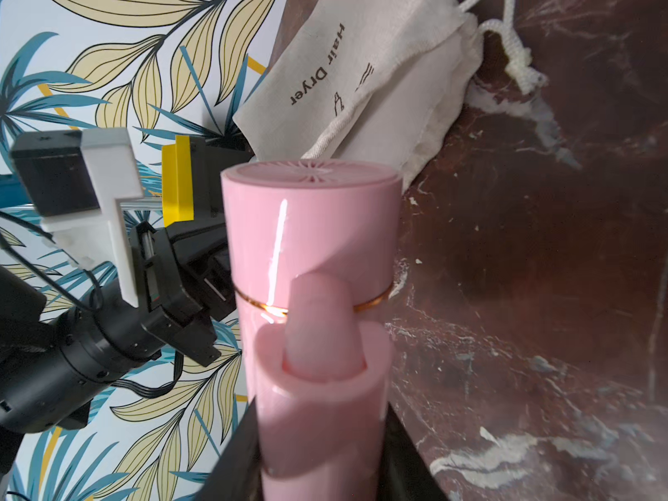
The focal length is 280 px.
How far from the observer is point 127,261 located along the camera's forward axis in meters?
0.156

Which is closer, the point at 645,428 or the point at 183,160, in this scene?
the point at 645,428

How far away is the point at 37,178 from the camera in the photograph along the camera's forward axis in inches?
4.77

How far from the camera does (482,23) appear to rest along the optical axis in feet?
0.507

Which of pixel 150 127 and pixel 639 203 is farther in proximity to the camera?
pixel 150 127

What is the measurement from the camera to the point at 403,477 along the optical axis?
6.5 centimetres

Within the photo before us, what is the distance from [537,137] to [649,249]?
2.33 inches

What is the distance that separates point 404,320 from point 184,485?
0.843 meters

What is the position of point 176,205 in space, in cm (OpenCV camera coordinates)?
(-27.3, -7.3, 47.1)

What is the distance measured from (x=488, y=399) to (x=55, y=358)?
0.261 meters

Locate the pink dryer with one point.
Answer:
(311,225)

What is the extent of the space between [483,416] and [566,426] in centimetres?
4.2

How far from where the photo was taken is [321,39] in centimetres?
28.7

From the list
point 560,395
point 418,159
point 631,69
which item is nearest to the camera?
point 631,69

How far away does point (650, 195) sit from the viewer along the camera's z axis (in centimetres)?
10.7

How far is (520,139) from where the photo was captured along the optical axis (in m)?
0.142

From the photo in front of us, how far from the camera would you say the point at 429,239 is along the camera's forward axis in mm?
196

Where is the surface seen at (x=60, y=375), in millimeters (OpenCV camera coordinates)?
(-171, 72, 167)
